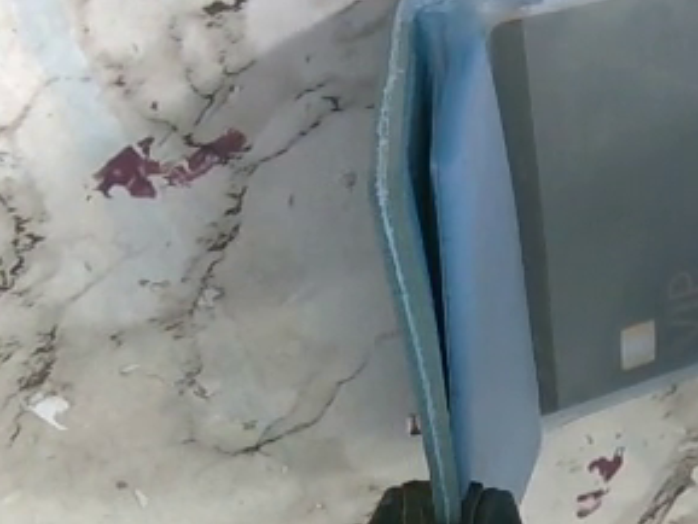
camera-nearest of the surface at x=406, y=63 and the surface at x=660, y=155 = surface at x=406, y=63
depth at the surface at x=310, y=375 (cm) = 19.4
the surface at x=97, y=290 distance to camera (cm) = 17.4
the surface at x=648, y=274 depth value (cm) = 19.6
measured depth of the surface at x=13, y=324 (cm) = 17.2
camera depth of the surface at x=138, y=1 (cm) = 15.9
